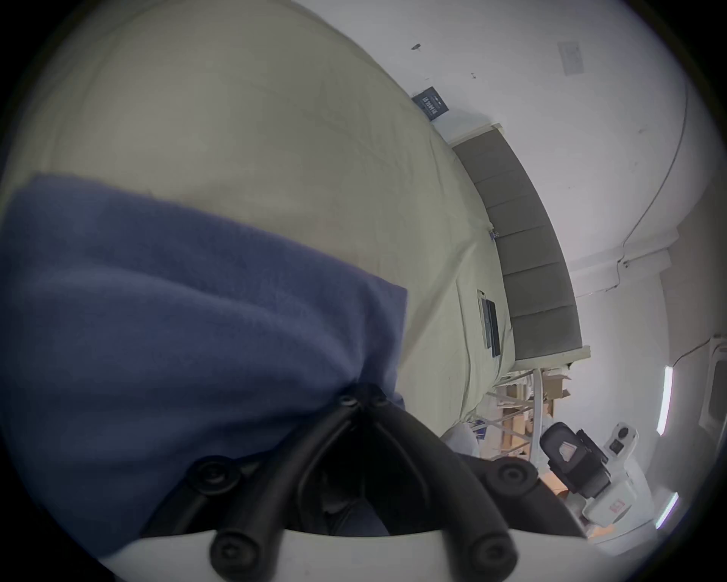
[request] Camera-wise, pixel x=282, y=144 or pixel x=449, y=245, which is closer?
1) pixel x=282, y=144
2) pixel x=449, y=245
[reply] 1) pixel x=282, y=144
[request] I need to know which is nearer the camera, pixel x=282, y=140 or pixel x=281, y=315.
1) pixel x=282, y=140
2) pixel x=281, y=315
[reply] 2) pixel x=281, y=315
[request] Is pixel x=341, y=421 nearer the camera than pixel x=443, y=356 is?
1) No
2) Yes
[reply] 2) Yes
[request] Depth to pixel x=213, y=425, please.
1) 0.037 meters
2) 0.064 meters
[reply] 2) 0.064 meters
